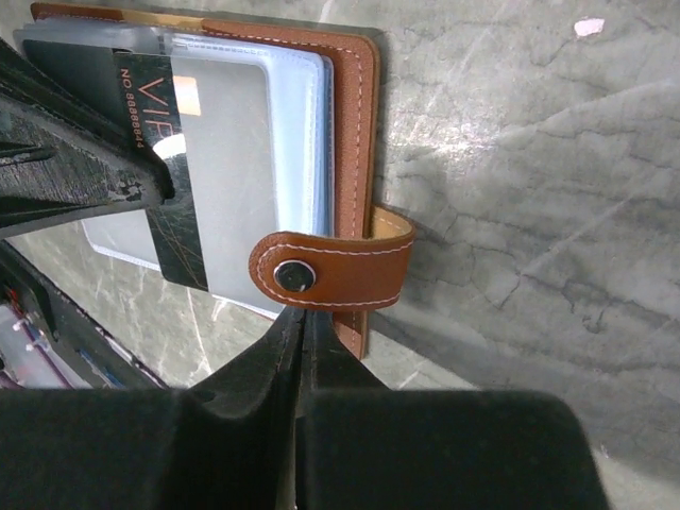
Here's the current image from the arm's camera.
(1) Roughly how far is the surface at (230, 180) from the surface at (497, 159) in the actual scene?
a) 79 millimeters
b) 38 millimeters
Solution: a) 79 millimeters
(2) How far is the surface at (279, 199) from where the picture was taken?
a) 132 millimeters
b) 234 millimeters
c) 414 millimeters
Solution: a) 132 millimeters
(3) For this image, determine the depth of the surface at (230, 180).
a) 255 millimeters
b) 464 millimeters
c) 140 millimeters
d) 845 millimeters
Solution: c) 140 millimeters
